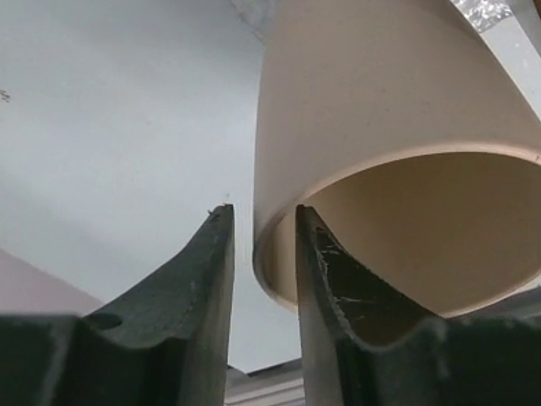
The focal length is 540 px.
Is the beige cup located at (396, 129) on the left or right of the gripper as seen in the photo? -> Right
